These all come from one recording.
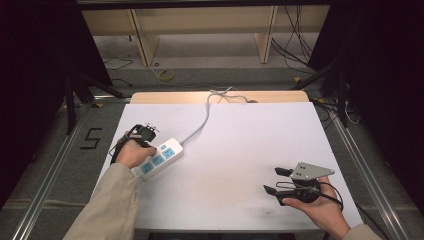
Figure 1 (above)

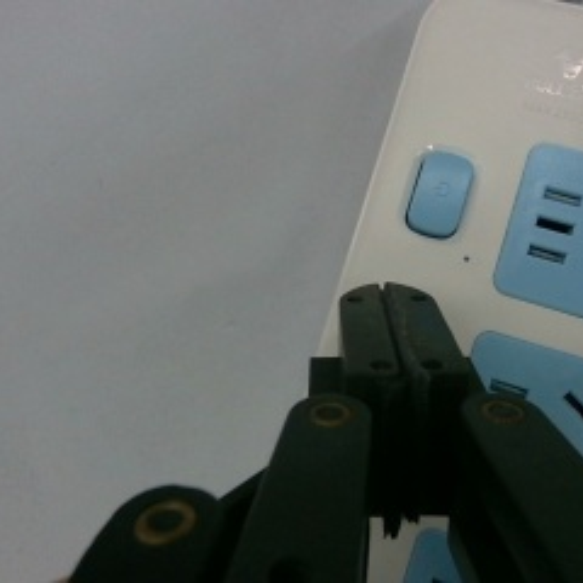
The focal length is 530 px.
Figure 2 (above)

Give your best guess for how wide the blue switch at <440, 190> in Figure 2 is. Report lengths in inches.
0.5

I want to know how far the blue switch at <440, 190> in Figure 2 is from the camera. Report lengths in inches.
4.5

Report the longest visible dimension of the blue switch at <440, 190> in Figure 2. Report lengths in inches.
0.7

